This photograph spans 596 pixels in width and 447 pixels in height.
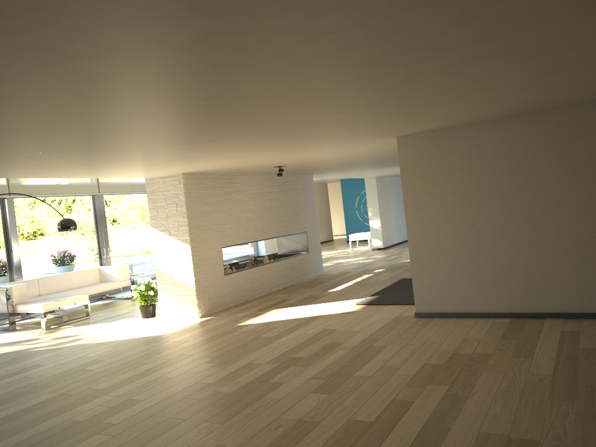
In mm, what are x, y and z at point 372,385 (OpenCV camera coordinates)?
(523, 1189, 3638)

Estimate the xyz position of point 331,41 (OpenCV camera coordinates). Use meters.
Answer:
(0.14, -0.72, 2.11)

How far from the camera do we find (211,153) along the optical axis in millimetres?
5178

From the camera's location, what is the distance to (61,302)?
753cm

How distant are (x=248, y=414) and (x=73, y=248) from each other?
307 inches

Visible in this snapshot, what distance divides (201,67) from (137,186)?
9.74 metres

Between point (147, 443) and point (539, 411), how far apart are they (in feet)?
7.51

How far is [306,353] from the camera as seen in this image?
464 centimetres

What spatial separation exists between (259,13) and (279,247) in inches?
329

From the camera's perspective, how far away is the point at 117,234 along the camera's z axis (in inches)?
432

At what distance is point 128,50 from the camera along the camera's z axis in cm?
195

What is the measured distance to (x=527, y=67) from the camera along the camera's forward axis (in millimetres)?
2971

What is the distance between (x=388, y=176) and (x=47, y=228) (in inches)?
336

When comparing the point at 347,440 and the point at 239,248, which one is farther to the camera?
the point at 239,248

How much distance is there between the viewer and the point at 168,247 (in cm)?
707

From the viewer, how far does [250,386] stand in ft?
12.8

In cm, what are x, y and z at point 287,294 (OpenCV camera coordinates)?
(-17, 122, 811)

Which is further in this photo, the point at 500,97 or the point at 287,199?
the point at 287,199

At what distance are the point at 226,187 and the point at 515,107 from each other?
14.4ft

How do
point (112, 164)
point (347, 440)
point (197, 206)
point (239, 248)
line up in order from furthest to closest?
point (239, 248)
point (197, 206)
point (112, 164)
point (347, 440)

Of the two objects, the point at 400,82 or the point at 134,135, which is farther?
the point at 134,135

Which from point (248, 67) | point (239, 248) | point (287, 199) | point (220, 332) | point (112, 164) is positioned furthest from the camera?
point (239, 248)

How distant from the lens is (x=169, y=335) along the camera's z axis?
6044mm
